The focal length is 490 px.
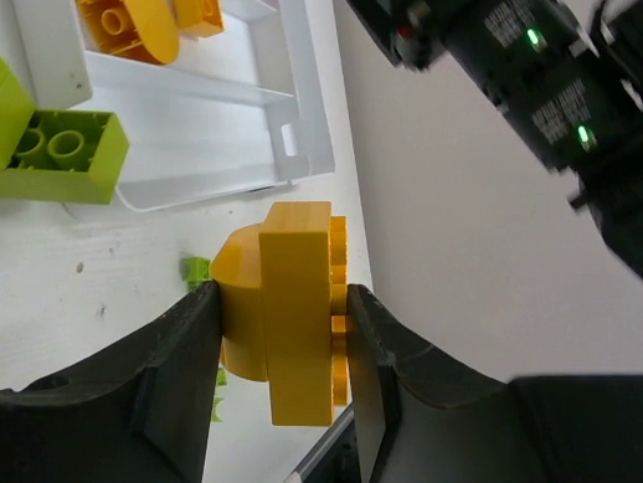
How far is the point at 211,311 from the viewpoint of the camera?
0.130 meters

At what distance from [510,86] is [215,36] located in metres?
0.252

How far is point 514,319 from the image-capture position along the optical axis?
745 mm

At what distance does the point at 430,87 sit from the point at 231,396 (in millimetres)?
596

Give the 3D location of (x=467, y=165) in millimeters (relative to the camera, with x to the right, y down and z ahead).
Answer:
(227, -118, 759)

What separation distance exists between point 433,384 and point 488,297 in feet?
2.386

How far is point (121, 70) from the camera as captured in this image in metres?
0.265

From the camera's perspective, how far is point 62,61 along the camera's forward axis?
22.5cm

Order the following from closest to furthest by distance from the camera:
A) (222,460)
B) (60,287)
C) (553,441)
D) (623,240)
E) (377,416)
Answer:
(553,441) → (377,416) → (60,287) → (623,240) → (222,460)

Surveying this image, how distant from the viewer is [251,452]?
380 mm

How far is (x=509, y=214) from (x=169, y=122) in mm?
568

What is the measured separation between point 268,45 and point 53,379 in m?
0.436

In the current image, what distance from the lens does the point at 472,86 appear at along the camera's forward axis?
2.463 feet

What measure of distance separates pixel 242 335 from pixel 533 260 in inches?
26.75

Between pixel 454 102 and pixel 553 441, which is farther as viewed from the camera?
pixel 454 102

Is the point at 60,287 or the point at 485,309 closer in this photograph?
the point at 60,287

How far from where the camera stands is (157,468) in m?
0.085

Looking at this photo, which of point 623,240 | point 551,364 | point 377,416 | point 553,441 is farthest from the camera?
point 551,364

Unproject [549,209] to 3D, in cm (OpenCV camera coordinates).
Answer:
(33.7, -4.8, 72.2)

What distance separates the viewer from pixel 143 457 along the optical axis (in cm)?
7.7

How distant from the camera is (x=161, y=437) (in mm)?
86

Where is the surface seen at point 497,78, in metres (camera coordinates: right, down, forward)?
(0.095, -0.088, 0.263)

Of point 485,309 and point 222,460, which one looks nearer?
point 222,460
